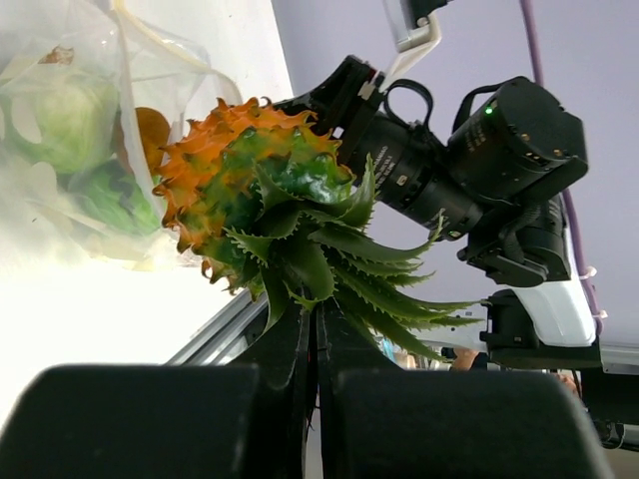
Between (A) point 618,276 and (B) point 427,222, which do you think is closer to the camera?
(B) point 427,222

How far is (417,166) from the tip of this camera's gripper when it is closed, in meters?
0.155

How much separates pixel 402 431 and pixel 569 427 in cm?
1.3

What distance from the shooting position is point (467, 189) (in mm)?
256

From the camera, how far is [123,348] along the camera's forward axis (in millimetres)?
425

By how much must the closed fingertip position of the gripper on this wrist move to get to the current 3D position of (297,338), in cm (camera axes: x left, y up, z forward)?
(0.4, -0.4, -5.4)

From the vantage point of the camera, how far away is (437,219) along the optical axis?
283 millimetres

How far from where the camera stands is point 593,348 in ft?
1.394

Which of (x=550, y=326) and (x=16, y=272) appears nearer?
(x=16, y=272)

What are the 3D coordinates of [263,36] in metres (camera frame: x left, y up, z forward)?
(0.100, 0.358, 0.669)

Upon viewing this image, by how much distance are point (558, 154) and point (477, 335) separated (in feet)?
1.141

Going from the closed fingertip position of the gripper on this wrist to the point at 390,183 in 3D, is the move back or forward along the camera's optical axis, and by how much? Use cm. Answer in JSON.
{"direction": "forward", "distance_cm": 12.4}

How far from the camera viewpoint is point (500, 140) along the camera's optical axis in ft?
0.717

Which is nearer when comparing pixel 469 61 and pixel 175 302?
pixel 175 302

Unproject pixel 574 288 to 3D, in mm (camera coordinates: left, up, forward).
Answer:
(-233, -42, 354)

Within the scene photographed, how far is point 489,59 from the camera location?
0.664 meters

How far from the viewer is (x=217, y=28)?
570 millimetres

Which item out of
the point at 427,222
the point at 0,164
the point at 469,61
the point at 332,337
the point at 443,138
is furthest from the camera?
the point at 443,138

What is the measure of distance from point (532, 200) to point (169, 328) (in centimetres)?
42.0

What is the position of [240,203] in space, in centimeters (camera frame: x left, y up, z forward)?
(3.6, 1.8, 17.3)

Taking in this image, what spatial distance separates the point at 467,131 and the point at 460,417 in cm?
23.6

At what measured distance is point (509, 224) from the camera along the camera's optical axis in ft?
0.892

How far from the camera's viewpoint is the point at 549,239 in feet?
0.933

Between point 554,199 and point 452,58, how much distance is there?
493 mm

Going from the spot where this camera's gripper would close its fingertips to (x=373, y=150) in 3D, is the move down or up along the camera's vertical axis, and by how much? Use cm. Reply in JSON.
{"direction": "up", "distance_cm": 8.2}

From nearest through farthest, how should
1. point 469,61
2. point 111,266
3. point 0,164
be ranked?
point 0,164
point 111,266
point 469,61

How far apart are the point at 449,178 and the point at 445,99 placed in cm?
52.3
